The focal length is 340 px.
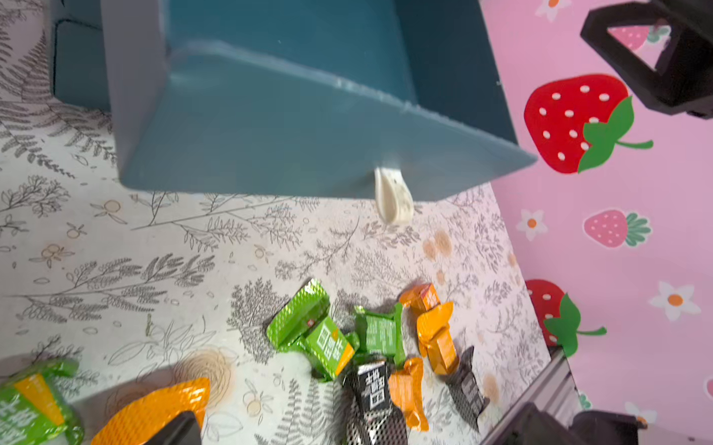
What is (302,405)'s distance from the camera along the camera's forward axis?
273 millimetres

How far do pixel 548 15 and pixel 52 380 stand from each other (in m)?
0.860

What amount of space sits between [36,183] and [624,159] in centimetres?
77.1

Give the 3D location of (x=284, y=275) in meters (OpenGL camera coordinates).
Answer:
(-0.062, -0.044, -0.299)

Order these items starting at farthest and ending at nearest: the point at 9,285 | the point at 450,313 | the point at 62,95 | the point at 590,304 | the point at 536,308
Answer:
the point at 536,308 → the point at 590,304 → the point at 450,313 → the point at 62,95 → the point at 9,285

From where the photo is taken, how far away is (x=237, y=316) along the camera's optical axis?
0.262 m

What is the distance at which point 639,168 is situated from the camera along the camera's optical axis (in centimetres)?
57.1

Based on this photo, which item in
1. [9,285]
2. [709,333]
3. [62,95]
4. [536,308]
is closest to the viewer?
[9,285]

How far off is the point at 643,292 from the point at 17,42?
0.828 meters

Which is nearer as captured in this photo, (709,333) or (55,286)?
(55,286)

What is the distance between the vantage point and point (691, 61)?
0.199 m

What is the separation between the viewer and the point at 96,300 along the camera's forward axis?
0.211 meters

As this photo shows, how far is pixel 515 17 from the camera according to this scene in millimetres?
710

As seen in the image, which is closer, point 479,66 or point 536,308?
point 479,66

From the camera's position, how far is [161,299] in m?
0.233

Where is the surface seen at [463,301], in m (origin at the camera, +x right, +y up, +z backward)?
(0.152, -0.106, -0.470)

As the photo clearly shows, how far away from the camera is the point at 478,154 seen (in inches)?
5.78

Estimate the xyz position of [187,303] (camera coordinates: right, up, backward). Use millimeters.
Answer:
(-119, -54, -242)

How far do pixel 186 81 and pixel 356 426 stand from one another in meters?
0.280

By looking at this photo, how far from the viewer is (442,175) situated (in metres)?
0.165

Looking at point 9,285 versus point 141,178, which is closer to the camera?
point 141,178

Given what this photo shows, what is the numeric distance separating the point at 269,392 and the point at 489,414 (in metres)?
0.316

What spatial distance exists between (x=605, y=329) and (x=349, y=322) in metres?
0.557
